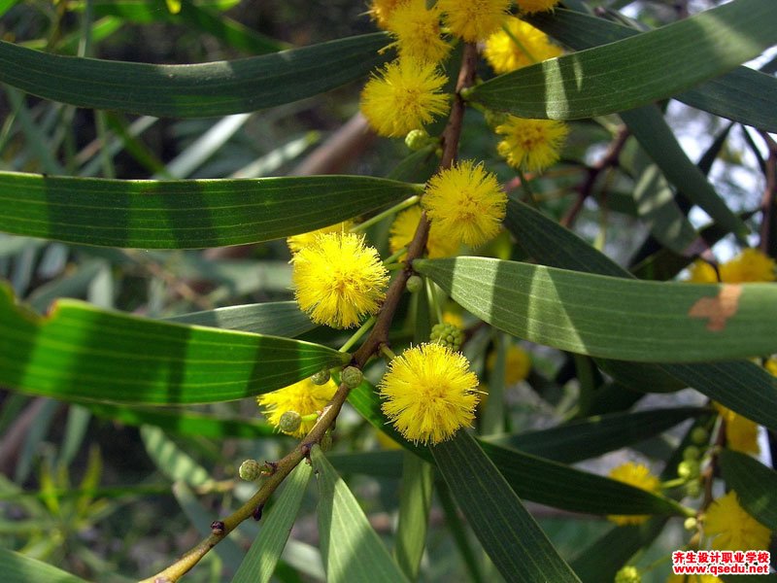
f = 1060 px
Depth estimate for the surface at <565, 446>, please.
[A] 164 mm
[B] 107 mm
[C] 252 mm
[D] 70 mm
[A]
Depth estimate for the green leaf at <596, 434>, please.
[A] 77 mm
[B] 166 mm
[B]
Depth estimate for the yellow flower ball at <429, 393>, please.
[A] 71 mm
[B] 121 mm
[B]
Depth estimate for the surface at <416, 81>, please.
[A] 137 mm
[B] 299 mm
[A]
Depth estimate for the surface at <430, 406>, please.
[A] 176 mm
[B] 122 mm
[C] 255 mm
[B]
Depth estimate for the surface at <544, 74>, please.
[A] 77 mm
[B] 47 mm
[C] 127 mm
[C]
